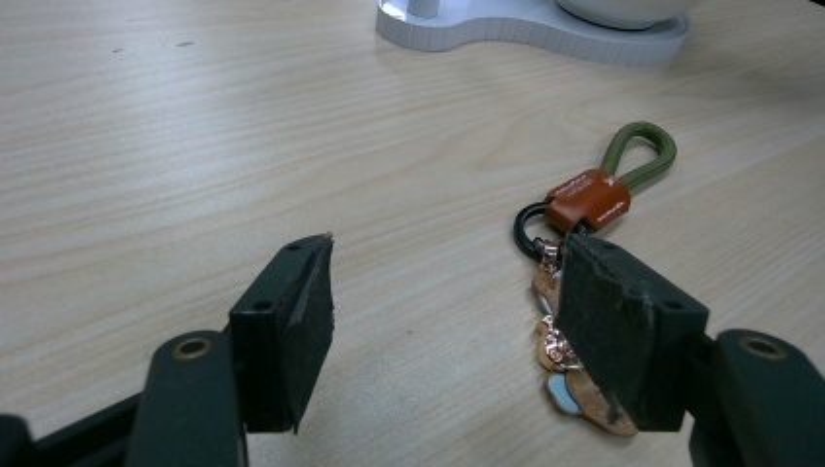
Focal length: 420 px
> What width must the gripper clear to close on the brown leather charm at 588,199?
approx. 2.3 cm
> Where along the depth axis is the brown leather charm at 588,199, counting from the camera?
approx. 16.9 cm
